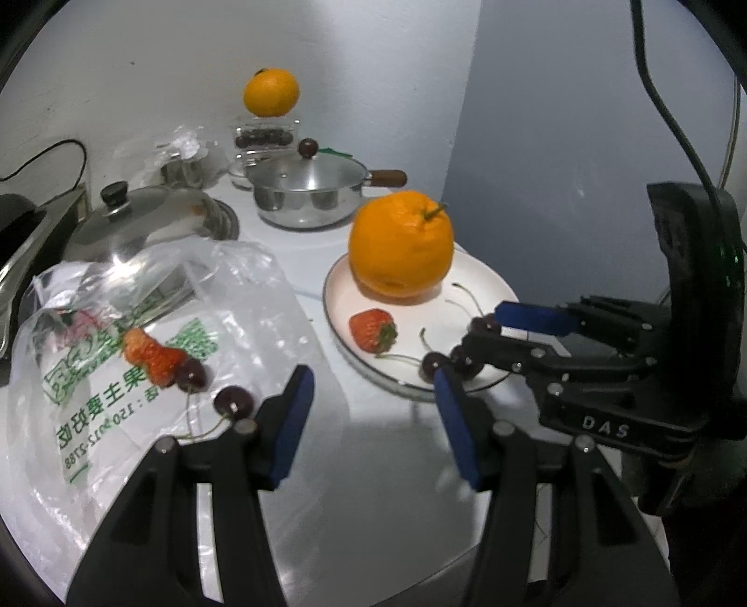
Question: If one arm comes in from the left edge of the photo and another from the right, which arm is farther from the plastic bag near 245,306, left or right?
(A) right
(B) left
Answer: A

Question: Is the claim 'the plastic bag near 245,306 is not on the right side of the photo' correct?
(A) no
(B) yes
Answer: B

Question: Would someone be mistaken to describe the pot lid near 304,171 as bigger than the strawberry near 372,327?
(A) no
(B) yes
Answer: A

